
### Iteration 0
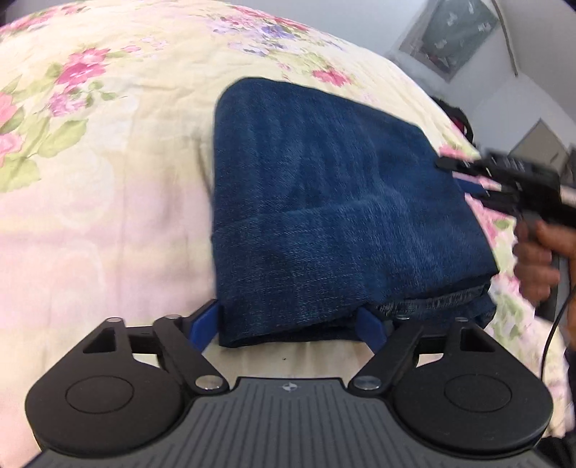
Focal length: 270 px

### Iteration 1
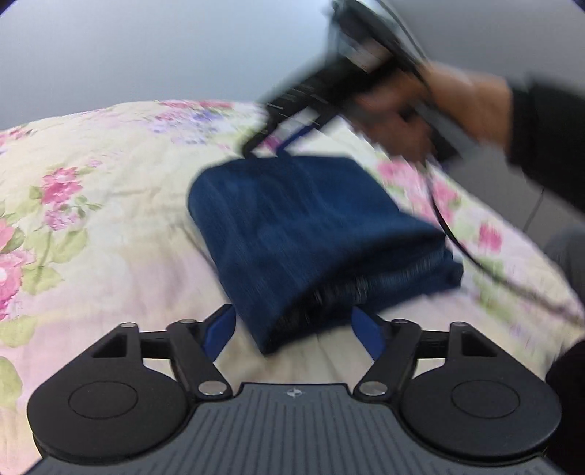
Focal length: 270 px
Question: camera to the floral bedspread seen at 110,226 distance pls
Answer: Roughly 27.5 cm from the viewpoint.

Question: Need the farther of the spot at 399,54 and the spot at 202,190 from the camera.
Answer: The spot at 202,190 sits farther back.

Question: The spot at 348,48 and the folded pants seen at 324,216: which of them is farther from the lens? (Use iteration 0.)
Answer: My answer is the spot at 348,48.

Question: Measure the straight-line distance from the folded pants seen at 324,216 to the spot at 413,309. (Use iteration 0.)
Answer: Looks like 9.0 cm.

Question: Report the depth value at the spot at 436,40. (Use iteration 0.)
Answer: 171.8 cm from the camera.

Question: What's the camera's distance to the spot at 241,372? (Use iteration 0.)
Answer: Close to 15.1 cm.

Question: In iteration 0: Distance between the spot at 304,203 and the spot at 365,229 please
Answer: approx 4.3 cm

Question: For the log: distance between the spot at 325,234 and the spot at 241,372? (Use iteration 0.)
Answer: Just about 9.9 cm.

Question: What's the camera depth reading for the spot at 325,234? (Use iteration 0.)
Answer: It's about 15.9 cm away.

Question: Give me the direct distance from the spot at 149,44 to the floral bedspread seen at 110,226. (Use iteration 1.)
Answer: ~185.0 cm

